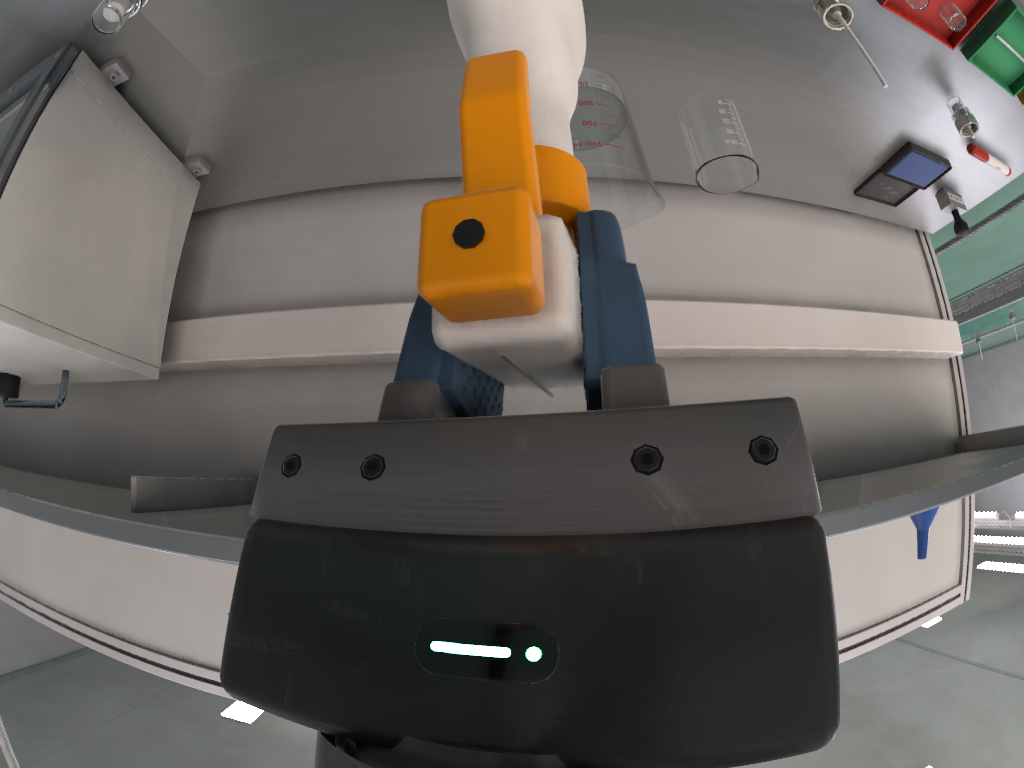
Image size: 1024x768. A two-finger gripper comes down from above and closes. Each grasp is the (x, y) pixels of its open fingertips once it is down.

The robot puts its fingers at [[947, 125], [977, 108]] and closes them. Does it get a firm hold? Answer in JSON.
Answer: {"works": true}

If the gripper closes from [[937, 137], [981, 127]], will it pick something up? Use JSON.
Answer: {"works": false, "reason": "misses"}

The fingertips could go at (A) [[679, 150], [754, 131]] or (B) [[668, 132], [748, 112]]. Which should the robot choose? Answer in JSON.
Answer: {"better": "A", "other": "misses"}

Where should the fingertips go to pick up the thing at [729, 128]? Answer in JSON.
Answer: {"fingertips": [[677, 148], [756, 130]]}

